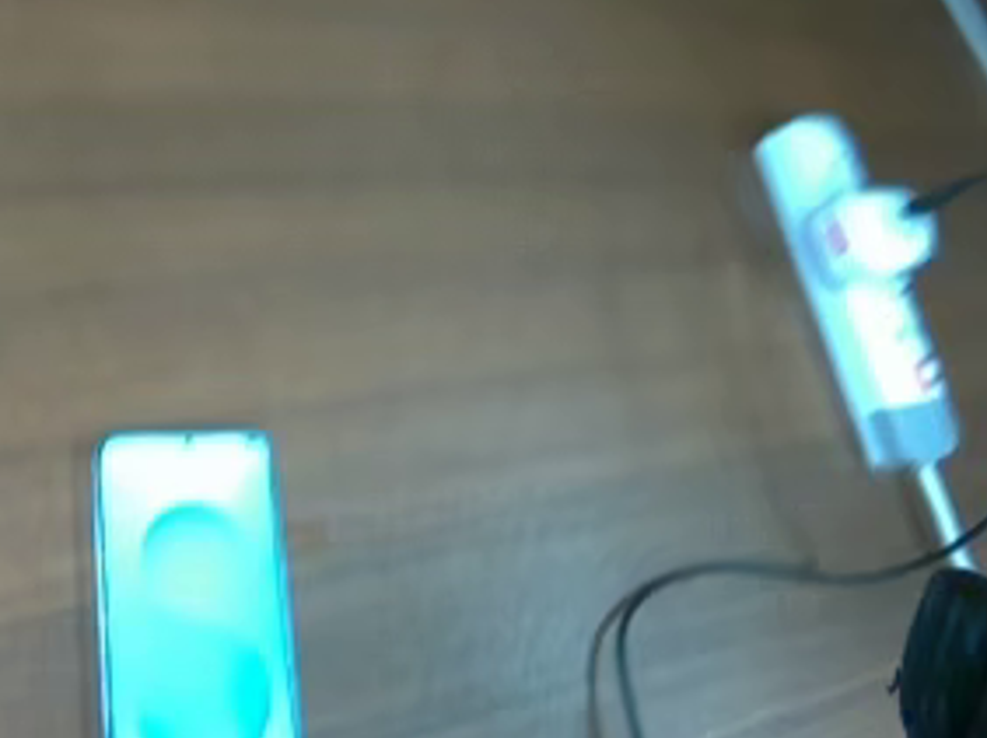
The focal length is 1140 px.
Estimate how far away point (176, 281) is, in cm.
46.4
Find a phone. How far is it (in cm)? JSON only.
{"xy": [197, 606], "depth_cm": 40.9}
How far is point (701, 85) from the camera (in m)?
0.679
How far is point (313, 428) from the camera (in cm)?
46.8
